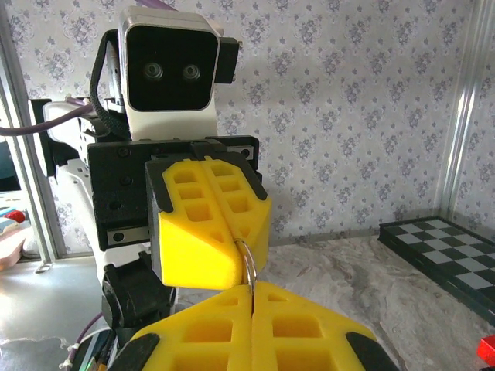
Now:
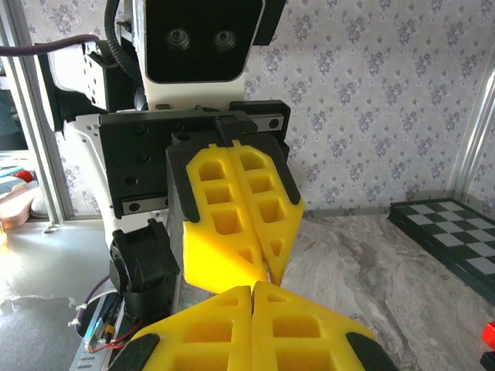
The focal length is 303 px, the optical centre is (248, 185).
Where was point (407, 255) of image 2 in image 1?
[399, 275]
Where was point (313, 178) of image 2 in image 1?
[302, 204]
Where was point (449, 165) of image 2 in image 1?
[433, 184]
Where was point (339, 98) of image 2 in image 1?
[321, 126]
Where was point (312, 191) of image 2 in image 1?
[302, 216]
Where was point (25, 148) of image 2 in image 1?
[18, 188]
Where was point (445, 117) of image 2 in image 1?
[423, 138]
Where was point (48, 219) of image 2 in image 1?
[40, 259]
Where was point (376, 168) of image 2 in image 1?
[363, 190]
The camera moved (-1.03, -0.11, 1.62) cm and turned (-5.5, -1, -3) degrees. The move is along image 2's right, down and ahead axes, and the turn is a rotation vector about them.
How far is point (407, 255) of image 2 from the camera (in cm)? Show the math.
In image 1: (399, 275)
Lens distortion: small
Corrected for the turn = (399, 275) rotated by (5.5, 1, 3) degrees = (398, 252)
Parallax in x = 398 - 407 = -9 px, too small to triangulate
Depth ≈ 60.8 cm
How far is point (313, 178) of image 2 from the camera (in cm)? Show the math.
In image 1: (302, 204)
Lens distortion: small
Corrected for the turn = (302, 204) rotated by (5.5, 1, 3) degrees = (307, 178)
Parallax in x = 307 - 313 = -6 px, too small to triangulate
Depth ≈ 76.6 cm
